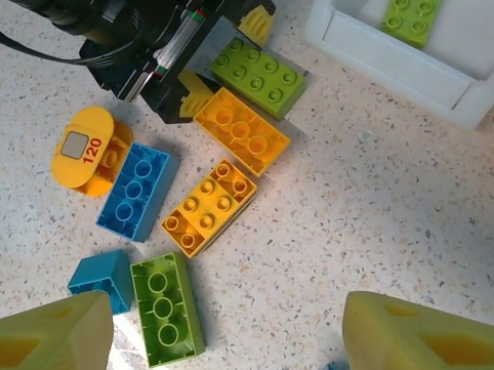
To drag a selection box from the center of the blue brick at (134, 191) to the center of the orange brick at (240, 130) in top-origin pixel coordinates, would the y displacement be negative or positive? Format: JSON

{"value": "negative"}

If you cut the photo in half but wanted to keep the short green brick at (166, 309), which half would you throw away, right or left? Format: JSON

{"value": "right"}

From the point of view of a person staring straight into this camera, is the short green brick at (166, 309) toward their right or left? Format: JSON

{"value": "right"}

